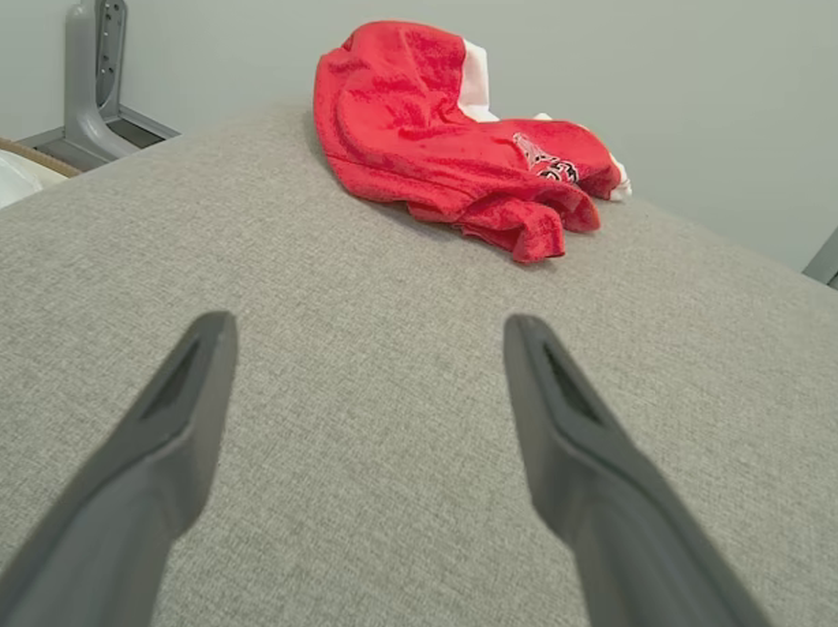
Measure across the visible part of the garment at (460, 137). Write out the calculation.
Actual size ≈ 22.3 cm
Edges: (315, 78), (611, 198)
Size in the image = sqrt((611 - 315)^2 + (198 - 78)^2) = 319 px
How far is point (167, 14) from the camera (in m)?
0.928
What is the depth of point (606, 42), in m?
0.733
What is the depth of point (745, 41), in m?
0.680
